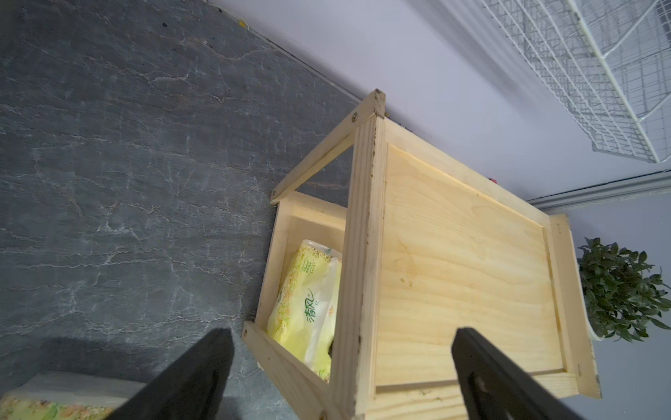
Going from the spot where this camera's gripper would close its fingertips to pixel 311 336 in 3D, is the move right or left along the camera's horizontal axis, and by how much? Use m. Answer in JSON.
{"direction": "left", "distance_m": 0.028}

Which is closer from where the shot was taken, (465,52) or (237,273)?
(237,273)

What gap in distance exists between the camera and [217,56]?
33.5 centimetres

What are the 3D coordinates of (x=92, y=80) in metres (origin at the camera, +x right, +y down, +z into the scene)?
(-0.269, -0.129, 0.257)

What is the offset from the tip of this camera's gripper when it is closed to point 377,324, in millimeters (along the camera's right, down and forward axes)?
(20, 6, 26)

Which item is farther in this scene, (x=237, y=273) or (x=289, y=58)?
(x=289, y=58)

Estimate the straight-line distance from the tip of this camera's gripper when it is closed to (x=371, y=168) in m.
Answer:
0.083

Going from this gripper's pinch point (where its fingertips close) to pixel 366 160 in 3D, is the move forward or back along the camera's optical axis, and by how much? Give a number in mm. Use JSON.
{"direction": "forward", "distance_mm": 44}

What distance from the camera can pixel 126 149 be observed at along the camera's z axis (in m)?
0.261

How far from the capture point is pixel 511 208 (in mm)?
246

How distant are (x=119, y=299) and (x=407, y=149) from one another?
30.4 centimetres

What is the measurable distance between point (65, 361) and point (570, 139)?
0.866 m

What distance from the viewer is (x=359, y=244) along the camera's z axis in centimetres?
12.3

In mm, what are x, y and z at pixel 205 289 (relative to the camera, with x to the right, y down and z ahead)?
(-154, 89, 273)

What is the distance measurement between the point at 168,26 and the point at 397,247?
391 millimetres

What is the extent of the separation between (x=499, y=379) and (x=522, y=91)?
53.1cm

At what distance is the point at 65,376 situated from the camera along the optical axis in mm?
208

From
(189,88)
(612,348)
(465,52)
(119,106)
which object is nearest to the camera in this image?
(119,106)

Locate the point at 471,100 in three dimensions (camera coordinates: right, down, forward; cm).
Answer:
(26.2, -19.6, 46.4)

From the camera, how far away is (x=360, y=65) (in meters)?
0.423

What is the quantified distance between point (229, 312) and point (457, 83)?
1.661 feet

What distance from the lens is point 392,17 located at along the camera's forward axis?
0.353 m

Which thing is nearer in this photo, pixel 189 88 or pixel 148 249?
pixel 148 249

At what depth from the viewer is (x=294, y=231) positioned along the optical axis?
0.320 meters

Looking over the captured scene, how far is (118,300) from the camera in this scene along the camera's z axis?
23.4 centimetres

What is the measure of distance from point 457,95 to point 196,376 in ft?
1.757

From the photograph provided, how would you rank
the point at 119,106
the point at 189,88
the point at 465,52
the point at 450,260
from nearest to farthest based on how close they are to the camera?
the point at 450,260, the point at 119,106, the point at 189,88, the point at 465,52
